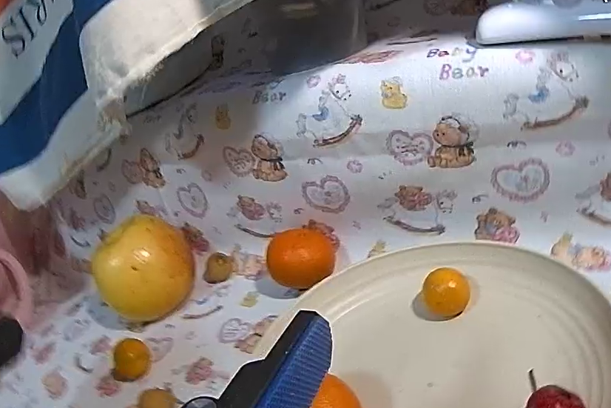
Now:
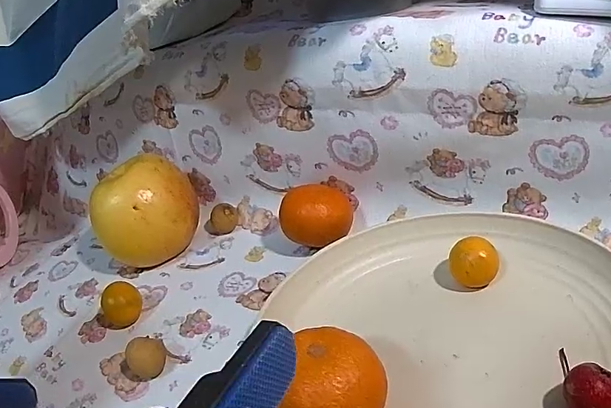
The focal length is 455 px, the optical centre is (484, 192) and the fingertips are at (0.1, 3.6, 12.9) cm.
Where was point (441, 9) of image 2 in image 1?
[391, 50]
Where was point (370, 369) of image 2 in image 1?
[346, 406]
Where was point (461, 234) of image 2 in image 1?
[432, 265]
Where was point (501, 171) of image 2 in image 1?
[467, 199]
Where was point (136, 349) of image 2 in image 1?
[148, 400]
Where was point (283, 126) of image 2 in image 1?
[260, 178]
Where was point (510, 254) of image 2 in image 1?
[482, 279]
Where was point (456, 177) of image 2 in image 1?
[426, 209]
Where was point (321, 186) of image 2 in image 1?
[302, 230]
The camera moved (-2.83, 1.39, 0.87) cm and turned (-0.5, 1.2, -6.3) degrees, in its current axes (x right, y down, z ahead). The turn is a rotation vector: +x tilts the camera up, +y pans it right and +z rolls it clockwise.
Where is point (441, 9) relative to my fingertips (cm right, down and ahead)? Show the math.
Match in image 1: (391, 50)
Lens distortion: small
Without the rotation = (391, 50) rotated by (0.5, -1.2, 6.3) degrees = (397, 35)
Disparity in x = 397 − 441 = -44 px
Pixels from centre = 397 − 484 = -87 px
Depth = (focal length × move right − pixels from centre × move ahead) / disparity = (455 × (-2.83) − (-87) × 0.87) / (-44) = (-1287.65 − (-75.69)) / (-44) = -1211.96 / (-44) = 27.5 cm
Right of the camera ≈ -2.8 cm
Down from the camera ≈ -11.8 cm
From the fingertips = (right, down, depth) − fingertips = (-2.8, -11.8, 27.5) − (0.1, 3.6, 12.9) = (-2.9, -15.4, 14.6) cm
Between the fingers? no
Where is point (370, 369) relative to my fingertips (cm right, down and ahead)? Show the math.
Match in image 1: (346, 406)
Lens distortion: too large to triangulate
Depth ≈ 16.1 cm
Right of the camera ≈ -4.4 cm
Down from the camera ≈ 6.8 cm
From the fingertips = (right, down, depth) − fingertips = (-4.4, 6.8, 16.1) − (0.1, 3.6, 12.9) = (-4.5, 3.2, 3.2) cm
Between the fingers? no
